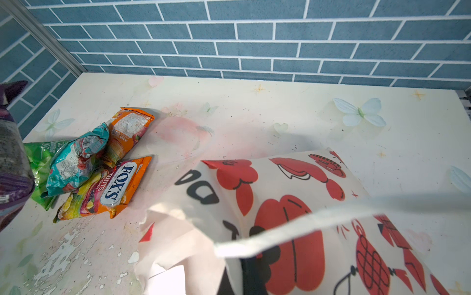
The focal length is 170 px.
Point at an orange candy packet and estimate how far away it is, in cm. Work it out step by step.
Location: (128, 126)
Endpoints: (103, 153), (142, 110)
Size in the image = √((142 − 103)² + (153 − 110)²) = 58 px
Real size ≈ 13.3 cm
Depth = focal length × real size / size in the image = 170 × 13.3 / 58 = 39.0 cm
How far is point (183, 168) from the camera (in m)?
0.37
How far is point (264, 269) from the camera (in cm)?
9.1
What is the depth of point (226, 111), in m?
0.44
